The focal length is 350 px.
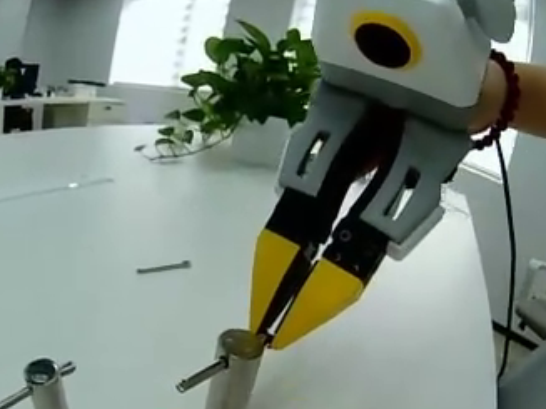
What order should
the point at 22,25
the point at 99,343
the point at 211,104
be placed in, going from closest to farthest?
the point at 99,343 < the point at 211,104 < the point at 22,25

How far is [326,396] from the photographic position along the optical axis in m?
0.194

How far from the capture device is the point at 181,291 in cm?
27.1

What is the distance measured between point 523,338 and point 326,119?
8.308 ft

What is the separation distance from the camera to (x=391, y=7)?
0.099m

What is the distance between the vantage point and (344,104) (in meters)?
0.158

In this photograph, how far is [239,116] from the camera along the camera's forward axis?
78.5 centimetres

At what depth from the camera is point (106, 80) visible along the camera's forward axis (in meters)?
3.978

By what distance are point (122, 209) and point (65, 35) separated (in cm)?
564.9

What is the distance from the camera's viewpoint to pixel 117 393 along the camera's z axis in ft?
0.514

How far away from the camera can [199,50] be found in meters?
3.195

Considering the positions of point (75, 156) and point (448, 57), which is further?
point (75, 156)

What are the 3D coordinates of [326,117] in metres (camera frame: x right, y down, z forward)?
(0.025, -0.041, 0.161)

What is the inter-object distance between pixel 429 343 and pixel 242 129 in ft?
2.095

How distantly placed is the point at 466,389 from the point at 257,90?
707 mm

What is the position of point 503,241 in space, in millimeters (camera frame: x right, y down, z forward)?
(1526, 167, 1968)

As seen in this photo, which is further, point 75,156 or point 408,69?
point 75,156

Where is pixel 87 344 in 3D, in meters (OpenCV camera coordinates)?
(-0.115, 0.084, 0.184)

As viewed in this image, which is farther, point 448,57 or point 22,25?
point 22,25

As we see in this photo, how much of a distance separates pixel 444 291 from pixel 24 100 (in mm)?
3444

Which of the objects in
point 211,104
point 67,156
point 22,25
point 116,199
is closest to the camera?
point 116,199

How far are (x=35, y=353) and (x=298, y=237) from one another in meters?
0.168

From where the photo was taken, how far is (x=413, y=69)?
0.111 m
